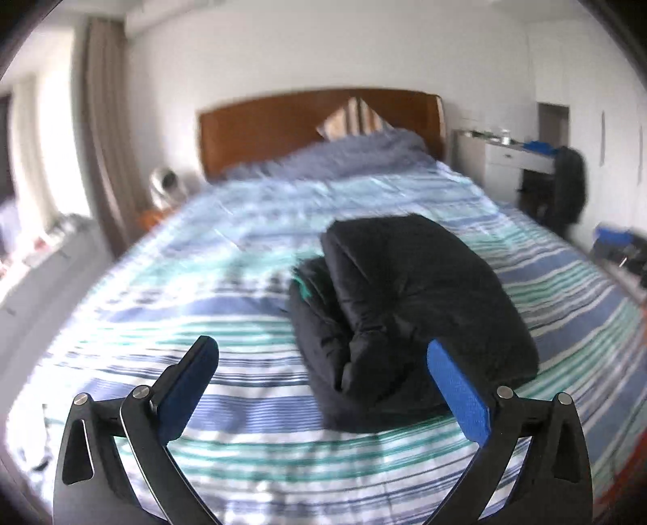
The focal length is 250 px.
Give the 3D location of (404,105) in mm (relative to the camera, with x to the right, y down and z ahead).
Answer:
(616, -1215, 1516)

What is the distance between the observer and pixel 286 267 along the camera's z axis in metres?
0.470

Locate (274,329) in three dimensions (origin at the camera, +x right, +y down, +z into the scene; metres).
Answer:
(-0.065, 0.085, 0.336)

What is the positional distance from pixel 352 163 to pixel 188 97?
1.456 metres

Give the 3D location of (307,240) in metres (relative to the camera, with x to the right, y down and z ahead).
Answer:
(-0.033, -0.063, 0.570)

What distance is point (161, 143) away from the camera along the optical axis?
63.88 inches

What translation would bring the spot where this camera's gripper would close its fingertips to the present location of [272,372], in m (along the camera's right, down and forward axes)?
(-0.057, 0.087, 0.139)

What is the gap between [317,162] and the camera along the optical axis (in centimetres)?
140.0

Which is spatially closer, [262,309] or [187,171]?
[262,309]

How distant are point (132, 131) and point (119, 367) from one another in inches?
91.06

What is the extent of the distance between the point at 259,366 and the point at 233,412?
0.069 metres

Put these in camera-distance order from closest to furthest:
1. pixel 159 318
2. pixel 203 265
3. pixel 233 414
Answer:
pixel 233 414 < pixel 159 318 < pixel 203 265

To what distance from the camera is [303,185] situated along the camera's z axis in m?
1.054

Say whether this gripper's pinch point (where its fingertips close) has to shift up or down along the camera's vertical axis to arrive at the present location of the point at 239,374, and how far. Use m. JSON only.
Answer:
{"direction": "down", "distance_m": 0.092}

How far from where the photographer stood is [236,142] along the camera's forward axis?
1.579 metres

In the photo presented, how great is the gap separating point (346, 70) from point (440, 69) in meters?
0.813

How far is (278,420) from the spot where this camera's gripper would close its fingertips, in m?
0.147

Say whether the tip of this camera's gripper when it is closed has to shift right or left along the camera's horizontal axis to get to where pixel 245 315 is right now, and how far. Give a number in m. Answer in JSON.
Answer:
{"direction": "left", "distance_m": 0.114}

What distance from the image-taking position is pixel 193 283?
43.4 cm

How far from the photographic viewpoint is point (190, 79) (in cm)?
136.9

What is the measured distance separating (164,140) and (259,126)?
89.9 cm

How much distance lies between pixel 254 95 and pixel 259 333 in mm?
1867

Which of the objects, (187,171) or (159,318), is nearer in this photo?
(159,318)

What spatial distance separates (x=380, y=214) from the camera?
71.0cm

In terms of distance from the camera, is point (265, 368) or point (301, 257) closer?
point (265, 368)

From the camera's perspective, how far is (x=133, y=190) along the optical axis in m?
1.621

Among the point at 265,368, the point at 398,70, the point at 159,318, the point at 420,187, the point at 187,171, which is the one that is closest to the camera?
the point at 265,368
